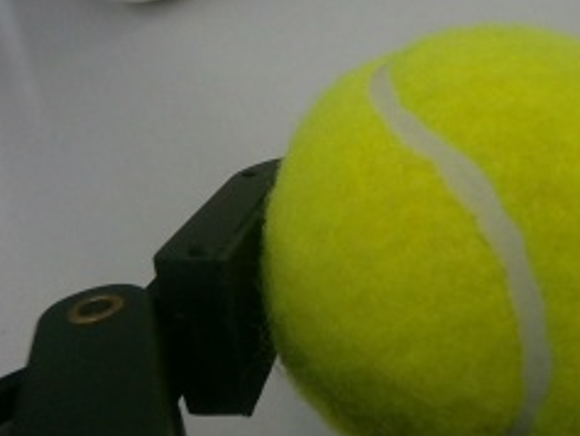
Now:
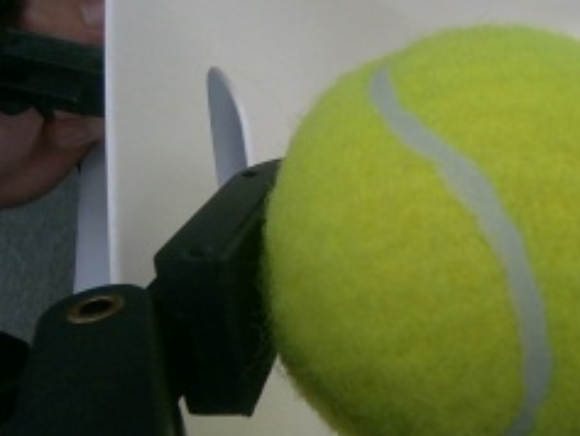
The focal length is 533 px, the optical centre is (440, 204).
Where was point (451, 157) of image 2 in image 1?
moved
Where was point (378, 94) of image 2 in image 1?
moved
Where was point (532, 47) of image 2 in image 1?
moved
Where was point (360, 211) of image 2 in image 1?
moved
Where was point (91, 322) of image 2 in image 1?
on the gripper
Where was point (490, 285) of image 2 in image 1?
moved
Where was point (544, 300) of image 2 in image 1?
moved
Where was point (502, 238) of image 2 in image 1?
moved
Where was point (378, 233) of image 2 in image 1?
moved
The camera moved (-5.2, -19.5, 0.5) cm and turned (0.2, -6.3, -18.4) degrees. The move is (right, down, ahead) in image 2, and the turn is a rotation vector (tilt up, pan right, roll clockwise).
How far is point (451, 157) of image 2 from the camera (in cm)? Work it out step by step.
Match in image 1: it moved, so can't triangulate
Depth ≈ 4.8 cm
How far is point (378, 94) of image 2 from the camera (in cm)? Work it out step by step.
Match in image 1: it moved, so can't triangulate
Depth ≈ 5.5 cm
